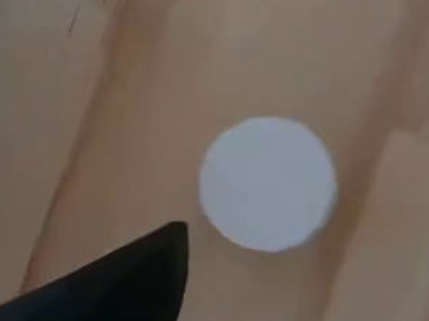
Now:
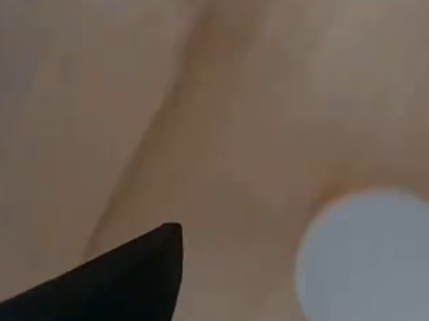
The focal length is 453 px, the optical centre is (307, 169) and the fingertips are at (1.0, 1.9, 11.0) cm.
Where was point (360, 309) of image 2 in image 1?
[256, 211]
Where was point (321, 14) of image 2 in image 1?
out of view
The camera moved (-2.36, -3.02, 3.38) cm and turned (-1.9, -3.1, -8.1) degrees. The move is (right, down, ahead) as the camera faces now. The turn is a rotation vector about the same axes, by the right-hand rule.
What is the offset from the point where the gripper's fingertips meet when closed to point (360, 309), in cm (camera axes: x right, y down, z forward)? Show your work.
In image 1: (256, 211)
Lens distortion: small
Corrected for the turn = (256, 211) rotated by (1.9, 3.1, 8.1) degrees = (276, 190)
Shift in y = 190 - 309 = -119 px
Pixels from centre = 190 - 169 = 21 px
Depth = (focal length * move down - pixels from centre * move ahead) / shift = (453 * (-3.02) - 21 * 3.38) / (-119) = (-1368.06 - 70.98) / (-119) = -1439.04 / (-119) = 12.1 cm
Right of the camera = (x - centre x) * depth / focal length = (360 - 307) * 12.1 / 453 = 1.4 cm
Down from the camera = (y - centre y) * depth / focal length = (309 - 169) * 12.1 / 453 = 3.7 cm
From the fingertips = (right, down, depth) - fingertips = (1.4, 3.7, 12.1) - (1.0, 1.9, 11.0) = (0.4, 1.8, 1.1) cm
Between the fingers? no
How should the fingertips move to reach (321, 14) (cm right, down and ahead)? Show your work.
In image 1: out of view, so can't triangulate
Estimated depth ~ 18.7 cm
Right of the camera = (x - centre x) * depth / focal length = (321 - 307) * 18.7 / 453 = 0.6 cm
Down from the camera = (y - centre y) * depth / focal length = (14 - 169) * 18.7 / 453 = -6.4 cm
From the fingertips = (right, down, depth) - fingertips = (0.6, -6.4, 18.7) - (1.0, 1.9, 11.0) = (-0.4, -8.3, 7.7) cm
Between the fingers? no
